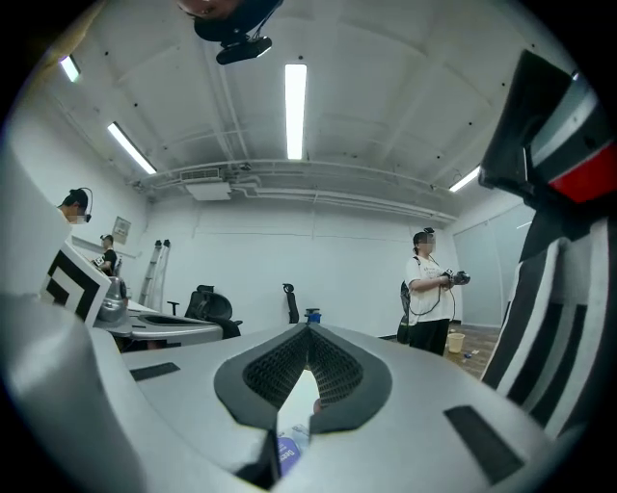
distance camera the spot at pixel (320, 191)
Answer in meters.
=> Approximately 2.505m
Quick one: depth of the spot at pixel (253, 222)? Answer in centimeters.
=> Approximately 281.3cm
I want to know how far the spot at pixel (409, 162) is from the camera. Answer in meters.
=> Approximately 2.741m
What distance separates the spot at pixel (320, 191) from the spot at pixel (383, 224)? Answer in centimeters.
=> Approximately 174.6cm
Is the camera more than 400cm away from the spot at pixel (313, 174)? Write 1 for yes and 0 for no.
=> 0
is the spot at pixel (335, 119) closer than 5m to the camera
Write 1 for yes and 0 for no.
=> 1
